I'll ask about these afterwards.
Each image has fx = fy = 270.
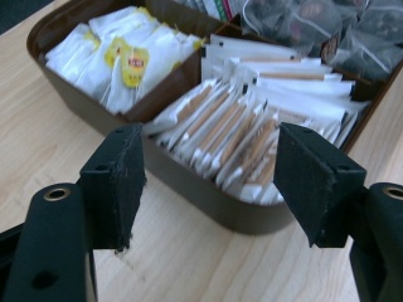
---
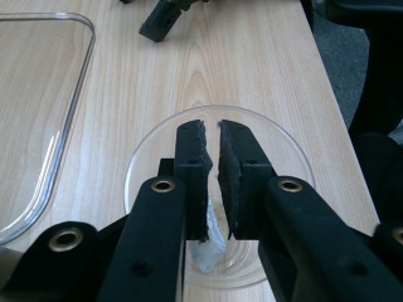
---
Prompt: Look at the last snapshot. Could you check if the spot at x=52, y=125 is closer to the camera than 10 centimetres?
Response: No

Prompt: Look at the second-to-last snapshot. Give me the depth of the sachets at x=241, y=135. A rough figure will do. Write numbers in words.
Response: Seventeen centimetres

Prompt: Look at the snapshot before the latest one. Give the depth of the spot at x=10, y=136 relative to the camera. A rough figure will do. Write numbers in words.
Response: Twenty-four centimetres

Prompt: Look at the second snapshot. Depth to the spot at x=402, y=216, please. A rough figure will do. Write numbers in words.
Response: Twenty-five centimetres

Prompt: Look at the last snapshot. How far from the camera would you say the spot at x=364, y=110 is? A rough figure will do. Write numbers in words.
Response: Thirty-eight centimetres

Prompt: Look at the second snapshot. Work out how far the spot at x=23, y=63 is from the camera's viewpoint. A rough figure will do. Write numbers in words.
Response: Twenty-seven centimetres

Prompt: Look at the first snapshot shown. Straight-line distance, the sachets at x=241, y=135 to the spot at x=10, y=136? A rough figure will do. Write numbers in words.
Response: Twenty-one centimetres

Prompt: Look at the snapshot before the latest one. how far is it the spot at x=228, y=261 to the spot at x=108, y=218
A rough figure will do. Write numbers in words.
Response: Twelve centimetres

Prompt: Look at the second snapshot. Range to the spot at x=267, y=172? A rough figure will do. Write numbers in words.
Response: Eight centimetres

